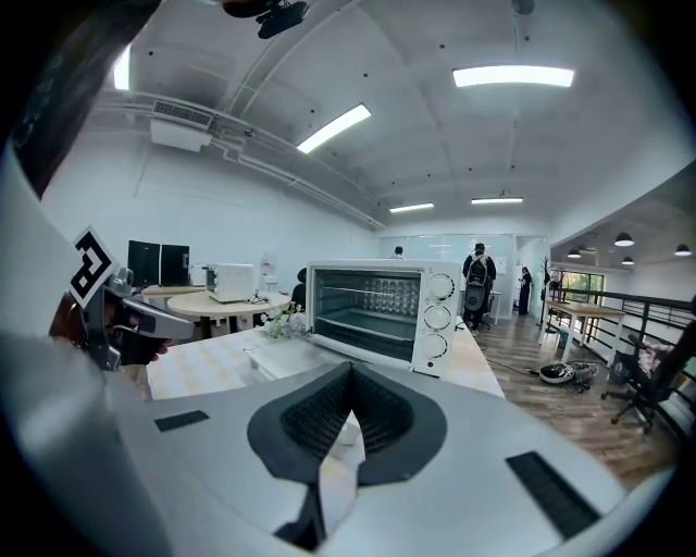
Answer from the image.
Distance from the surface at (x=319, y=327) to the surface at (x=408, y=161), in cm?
Straight-line distance, the surface at (x=408, y=161) to the surface at (x=319, y=327): 463.9 cm.

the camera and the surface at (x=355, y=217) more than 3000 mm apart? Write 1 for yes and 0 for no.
1

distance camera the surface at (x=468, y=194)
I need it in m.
From where the picture was taken, the surface at (x=468, y=194) is about 4.208 m away.

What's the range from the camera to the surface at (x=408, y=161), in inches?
The surface at (x=408, y=161) sits 139.3 in from the camera.

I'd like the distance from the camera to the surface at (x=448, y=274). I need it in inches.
The camera sees the surface at (x=448, y=274) at a depth of 11.8 in.

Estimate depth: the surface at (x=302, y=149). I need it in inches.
In camera coordinates, the surface at (x=302, y=149) has a depth of 83.9 in.

